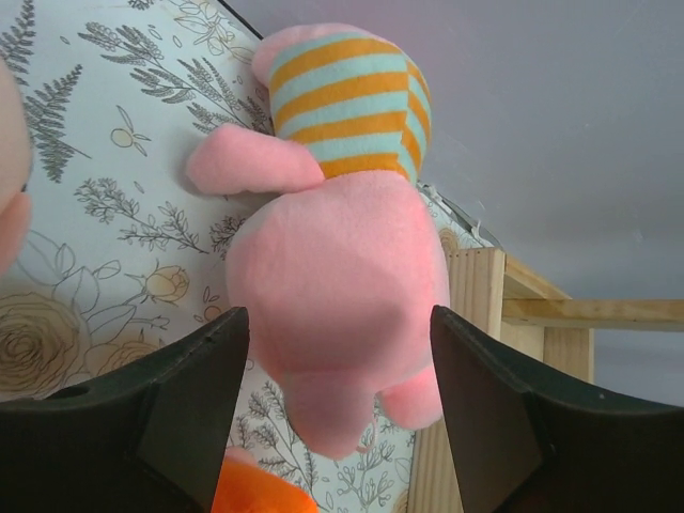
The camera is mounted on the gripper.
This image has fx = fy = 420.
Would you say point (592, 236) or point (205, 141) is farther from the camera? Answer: Point (592, 236).
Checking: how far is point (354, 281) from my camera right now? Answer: It's about 15.7 centimeters away.
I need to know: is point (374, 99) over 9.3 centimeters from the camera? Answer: yes
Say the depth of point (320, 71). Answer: Point (320, 71) sits about 18.7 centimeters away.
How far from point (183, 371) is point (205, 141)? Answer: Somewhere around 12.0 centimeters.
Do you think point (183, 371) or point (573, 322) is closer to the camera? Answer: Closer: point (183, 371)
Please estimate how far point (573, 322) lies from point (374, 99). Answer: The distance is about 27.8 centimeters.
